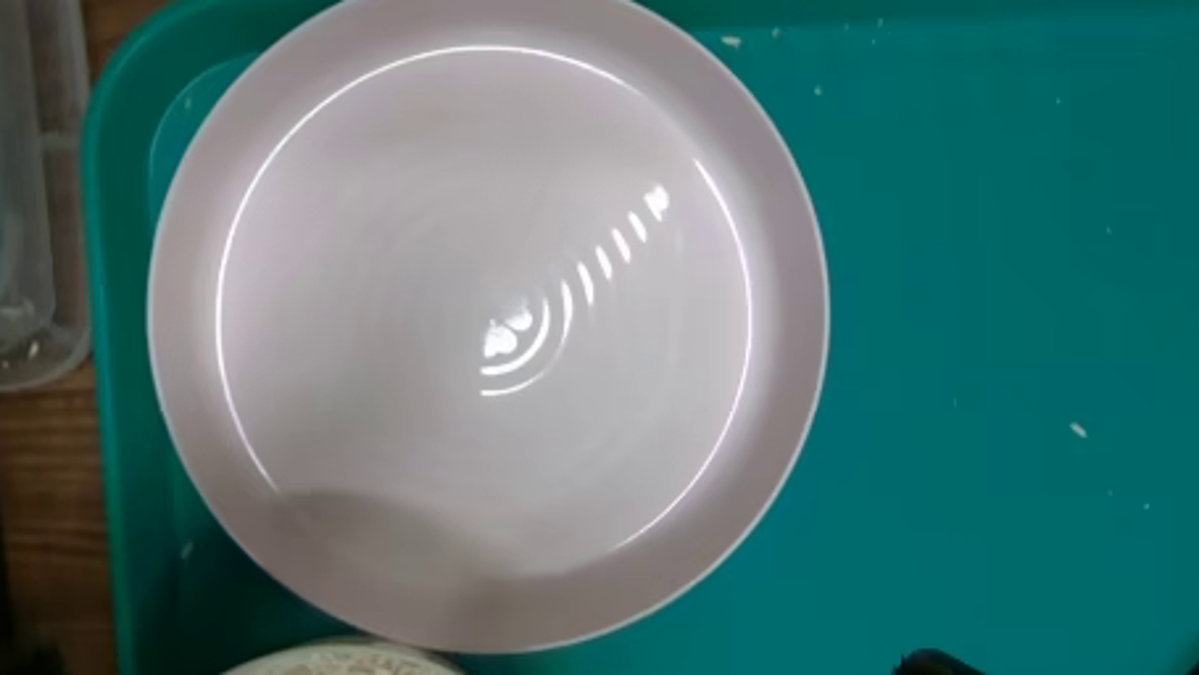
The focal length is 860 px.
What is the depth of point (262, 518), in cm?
23.8
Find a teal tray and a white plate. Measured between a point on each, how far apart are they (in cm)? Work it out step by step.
Teal tray: pixel (1044, 101), depth ≈ 26.3 cm
White plate: pixel (494, 309), depth ≈ 25.1 cm
Difference across the image ≈ 18.3 cm
Depth difference = 26.3 − 25.1 = 1.2 cm
Total distance = √(difference across the image² + depth difference²) = √(18.3² + 1.2²) = 18.3 cm
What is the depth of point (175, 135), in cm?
24.8
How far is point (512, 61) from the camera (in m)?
0.245
